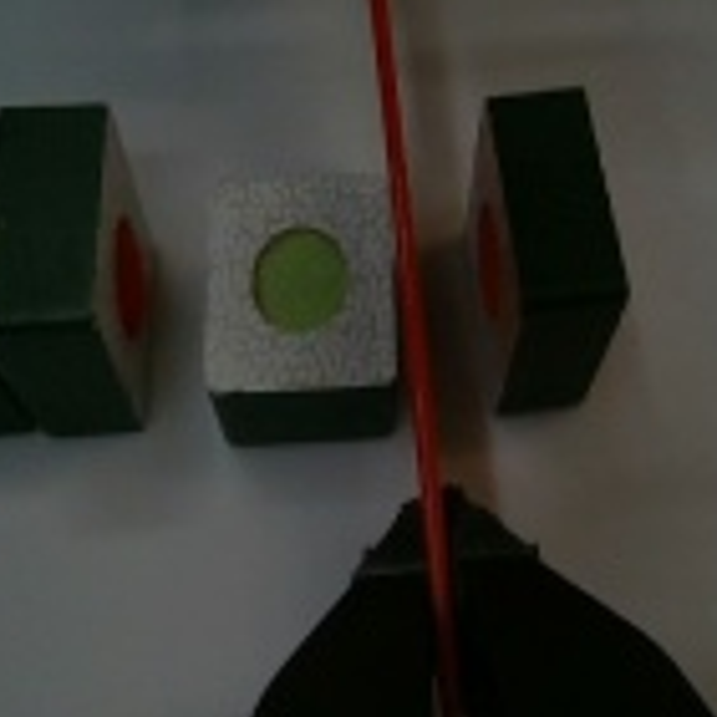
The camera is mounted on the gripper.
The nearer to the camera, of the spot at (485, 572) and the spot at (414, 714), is the spot at (414, 714).
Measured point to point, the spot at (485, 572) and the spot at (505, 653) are 2 cm apart.
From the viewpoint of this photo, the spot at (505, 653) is 9 cm away.
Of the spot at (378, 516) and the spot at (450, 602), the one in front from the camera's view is the spot at (450, 602).
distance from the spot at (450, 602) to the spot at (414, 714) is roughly 3 cm
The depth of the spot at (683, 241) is 18 cm.
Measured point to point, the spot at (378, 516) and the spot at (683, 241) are 9 cm apart.
